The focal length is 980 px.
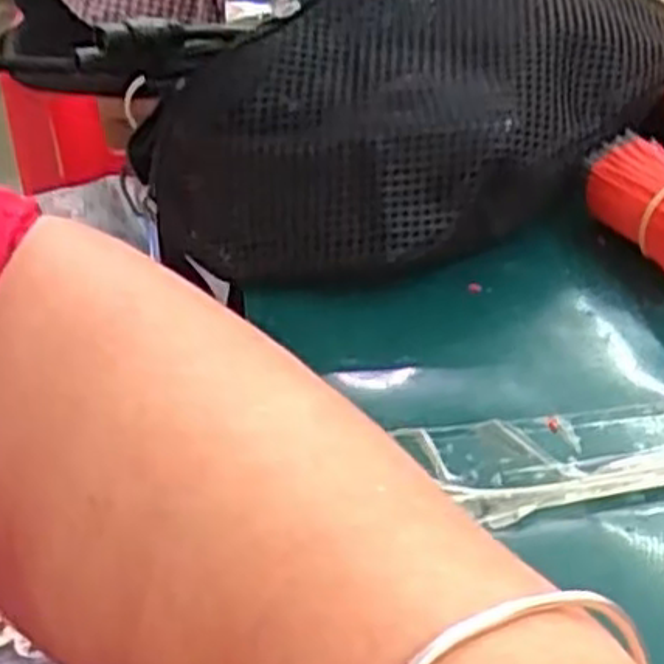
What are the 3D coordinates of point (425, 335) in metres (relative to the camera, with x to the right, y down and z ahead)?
(0.034, 0.002, 0.355)

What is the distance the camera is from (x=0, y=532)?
0.745ft

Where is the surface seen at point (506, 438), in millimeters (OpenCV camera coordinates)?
(55, 33, 306)

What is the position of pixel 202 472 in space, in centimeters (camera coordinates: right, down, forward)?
(-2.6, 2.9, 20.3)

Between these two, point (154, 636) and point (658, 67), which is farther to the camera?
point (658, 67)

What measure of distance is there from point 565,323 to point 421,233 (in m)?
0.063

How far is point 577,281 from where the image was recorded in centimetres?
37.4

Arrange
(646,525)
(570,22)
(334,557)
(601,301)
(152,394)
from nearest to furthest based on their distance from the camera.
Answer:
1. (334,557)
2. (152,394)
3. (646,525)
4. (601,301)
5. (570,22)

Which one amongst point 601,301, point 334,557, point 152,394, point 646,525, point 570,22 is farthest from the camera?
point 570,22

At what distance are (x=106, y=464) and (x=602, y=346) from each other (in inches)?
7.57

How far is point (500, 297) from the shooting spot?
37.2cm

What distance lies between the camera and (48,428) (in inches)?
8.74

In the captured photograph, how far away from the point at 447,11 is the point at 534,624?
0.291 m

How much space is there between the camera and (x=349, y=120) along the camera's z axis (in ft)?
1.223

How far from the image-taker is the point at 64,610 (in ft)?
0.706

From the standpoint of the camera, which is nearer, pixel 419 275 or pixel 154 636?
pixel 154 636

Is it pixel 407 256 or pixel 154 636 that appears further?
pixel 407 256

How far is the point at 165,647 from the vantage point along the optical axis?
19.0 centimetres

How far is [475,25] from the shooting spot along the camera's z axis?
0.400 meters

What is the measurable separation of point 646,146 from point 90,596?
27.5cm

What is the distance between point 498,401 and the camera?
1.068 feet

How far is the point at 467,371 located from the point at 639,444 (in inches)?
2.58
